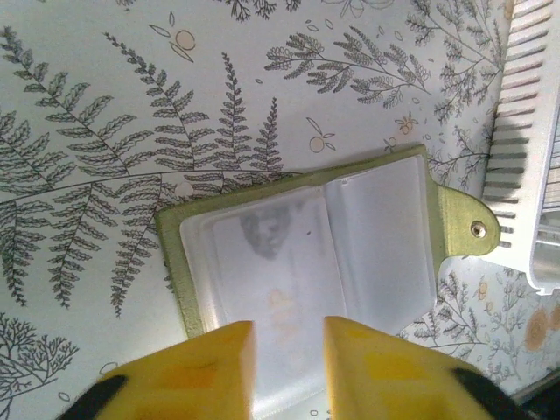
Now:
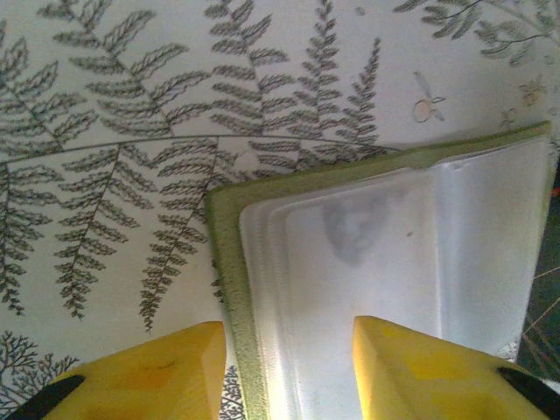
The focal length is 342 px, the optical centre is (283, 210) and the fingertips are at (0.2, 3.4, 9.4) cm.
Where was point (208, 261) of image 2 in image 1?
[160, 262]
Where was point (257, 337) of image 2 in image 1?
[201, 318]
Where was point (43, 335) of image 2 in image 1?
[40, 321]
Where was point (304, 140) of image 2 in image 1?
[226, 171]
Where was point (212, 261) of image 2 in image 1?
[163, 262]
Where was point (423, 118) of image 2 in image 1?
[318, 149]
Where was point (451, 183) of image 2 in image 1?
[341, 194]
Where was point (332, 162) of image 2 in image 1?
[249, 185]
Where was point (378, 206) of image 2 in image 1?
[282, 214]
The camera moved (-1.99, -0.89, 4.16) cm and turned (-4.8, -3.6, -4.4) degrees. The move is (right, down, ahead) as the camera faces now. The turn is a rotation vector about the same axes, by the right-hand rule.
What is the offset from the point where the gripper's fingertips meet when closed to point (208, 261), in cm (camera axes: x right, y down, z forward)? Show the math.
In image 1: (160, 262)
Lens distortion: small
With the camera's turn undone = (160, 262) rotated by (4.8, 3.6, 4.4) degrees = (182, 224)
Parallax in y = 224 − 261 = -37 px
Pixels from centre = 224 − 210 = 14 px
Depth = (focal length × move down − pixels from centre × move ahead) / parallax = (342 × (-0.89) − 14 × 4.16) / (-37) = (-304.38 − 58.24) / (-37) = -362.62 / (-37) = 9.8 cm
Right of the camera = (x − centre x) × depth / focal length = (208 − 283) × 9.8 / 342 = -2.1 cm
Down from the camera = (y − centre y) × depth / focal length = (261 − 210) × 9.8 / 342 = 1.5 cm
From the fingertips = (right, down, depth) − fingertips = (-2.1, 1.5, 9.8) − (0.2, 3.4, 9.4) = (-2.3, -1.9, 0.4) cm
Is that point where the fingertips would close? maybe
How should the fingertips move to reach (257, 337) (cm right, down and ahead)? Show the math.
In image 1: (201, 318)
Lens distortion: small
With the camera's turn undone = (201, 318) rotated by (4.8, 3.6, 4.4) degrees = (218, 281)
Parallax in y = 281 − 337 = -56 px
Pixels from centre = 281 − 210 = 71 px
Depth = (focal length × move down − pixels from centre × move ahead) / parallax = (342 × (-0.89) − 71 × 4.16) / (-56) = (-304.38 − 295.36) / (-56) = -599.74 / (-56) = 10.7 cm
Right of the camera = (x − centre x) × depth / focal length = (257 − 283) × 10.7 / 342 = -0.8 cm
Down from the camera = (y − centre y) × depth / focal length = (337 − 210) × 10.7 / 342 = 4.0 cm
From the fingertips = (right, down, depth) − fingertips = (-0.8, 4.0, 10.7) − (0.2, 3.4, 9.4) = (-1.0, 0.6, 1.3) cm
Is that point where the fingertips would close? maybe
